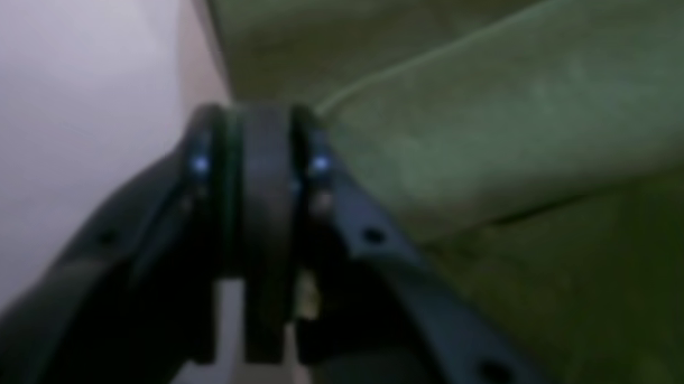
### depth of the spot at column 93, row 260
Use a full sentence.
From the lens, the spot at column 93, row 260 is about 7.5 cm away.

### Please report the distance between the lens and the spot at column 649, row 344. Use a full sentence.
The picture puts the spot at column 649, row 344 at a depth of 17.0 cm.

### Which is closest to the camera between the spot at column 351, row 226 and the spot at column 505, row 244? Use a full sentence.
Of the spot at column 351, row 226 and the spot at column 505, row 244, the lower depth value goes to the spot at column 351, row 226.

### Please estimate how far the spot at column 24, row 236 lies from the spot at column 459, row 314. Use a full sentence.
The spot at column 459, row 314 lies at a distance from the spot at column 24, row 236 of about 13.9 cm.

